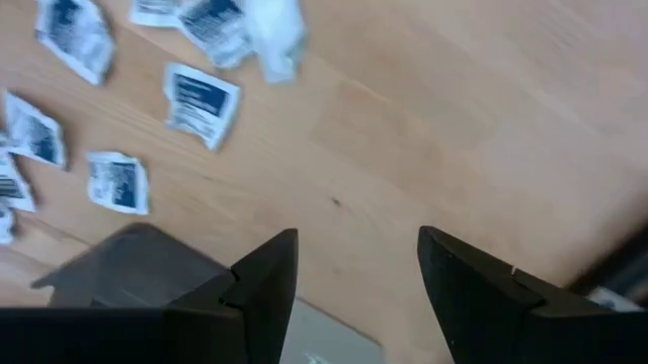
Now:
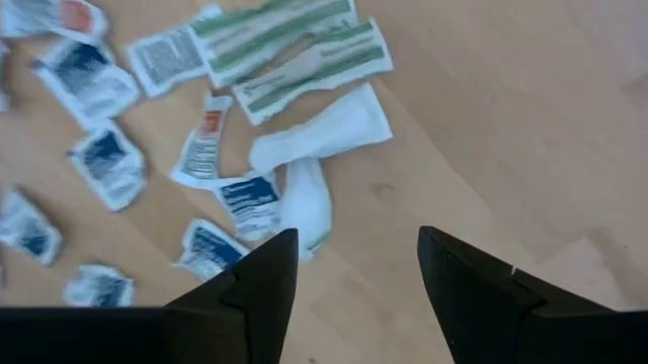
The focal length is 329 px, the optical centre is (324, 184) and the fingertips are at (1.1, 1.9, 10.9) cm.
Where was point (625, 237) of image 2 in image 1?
out of view
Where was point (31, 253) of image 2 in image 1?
[47, 161]
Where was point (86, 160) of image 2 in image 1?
[52, 34]
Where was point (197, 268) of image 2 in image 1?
[191, 125]
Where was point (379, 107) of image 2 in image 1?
out of view
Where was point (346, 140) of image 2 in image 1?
out of view
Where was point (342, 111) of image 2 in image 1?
out of view
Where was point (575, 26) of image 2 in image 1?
out of view
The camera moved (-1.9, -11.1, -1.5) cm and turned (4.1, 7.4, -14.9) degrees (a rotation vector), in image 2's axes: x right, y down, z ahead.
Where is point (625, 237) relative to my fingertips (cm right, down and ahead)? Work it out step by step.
Match in image 1: out of view, so can't triangulate
Depth by eye ≈ 20.0 cm
Right of the camera ≈ 18.5 cm
Down from the camera ≈ 3.2 cm
From the fingertips = (right, down, depth) − fingertips = (18.5, 3.2, 20.0) − (1.1, 1.9, 10.9) = (17.4, 1.3, 9.1) cm
If I closed now, would that point be between the fingertips? no
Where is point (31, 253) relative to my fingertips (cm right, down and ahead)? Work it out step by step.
Match in image 1: (47, 161)
Lens distortion: small
Corrected for the turn = (47, 161) rotated by (-4.1, -7.4, 14.9) degrees = (-16, 98)
Parallax in y = 98 − 253 = -155 px
Pixels from centre = 98 − 184 = -86 px
Depth = (focal length × move down − pixels from centre × move ahead) ÷ parallax = (329 × (-11.1) − (-86) × (-1.5)) ÷ (-155) = (-3651.9 − 129) ÷ (-155) = -3780.9 ÷ (-155) = 24.4 cm
Right of the camera ≈ -22.0 cm
Down from the camera ≈ 5.2 cm
From the fingertips = (right, down, depth) − fingertips = (-22.0, 5.2, 24.4) − (1.1, 1.9, 10.9) = (-23.1, 3.3, 13.5) cm
If I closed now, would that point be between the fingertips? no
